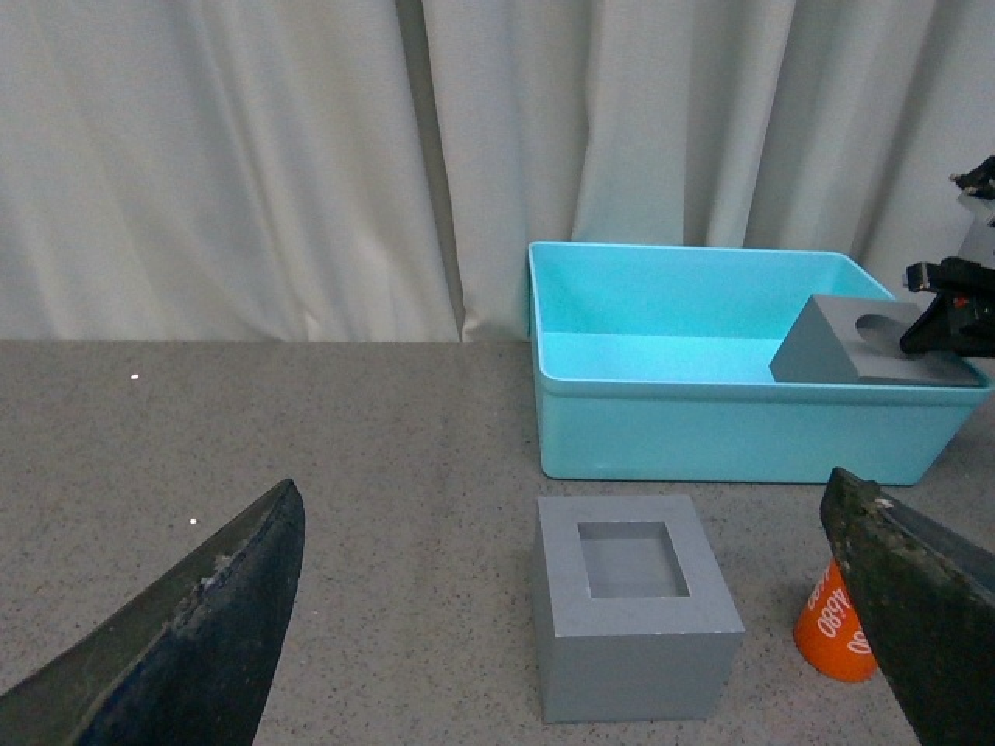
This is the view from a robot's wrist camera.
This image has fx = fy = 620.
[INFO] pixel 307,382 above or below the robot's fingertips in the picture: above
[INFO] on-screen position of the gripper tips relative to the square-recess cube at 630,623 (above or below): above
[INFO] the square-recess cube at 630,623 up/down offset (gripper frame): 18 centimeters down
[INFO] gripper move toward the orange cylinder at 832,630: 18 centimeters to the right, 22 centimeters down, 15 centimeters forward
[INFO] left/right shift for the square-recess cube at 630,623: 5 centimeters to the right
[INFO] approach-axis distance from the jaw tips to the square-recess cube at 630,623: 11 centimeters
